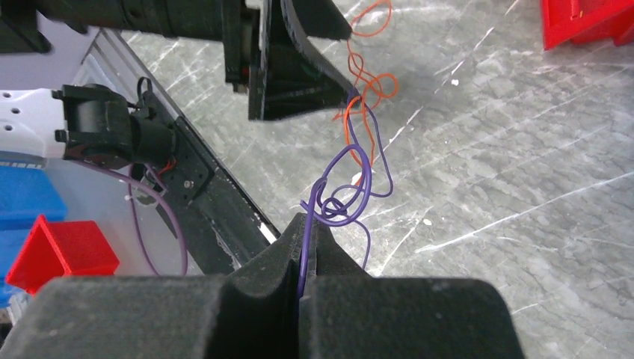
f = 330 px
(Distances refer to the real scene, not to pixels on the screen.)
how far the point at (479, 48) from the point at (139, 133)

roughly 413 mm

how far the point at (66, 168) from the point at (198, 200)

roughly 347 mm

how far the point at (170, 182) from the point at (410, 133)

roughly 347 mm

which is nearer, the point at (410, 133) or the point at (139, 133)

the point at (410, 133)

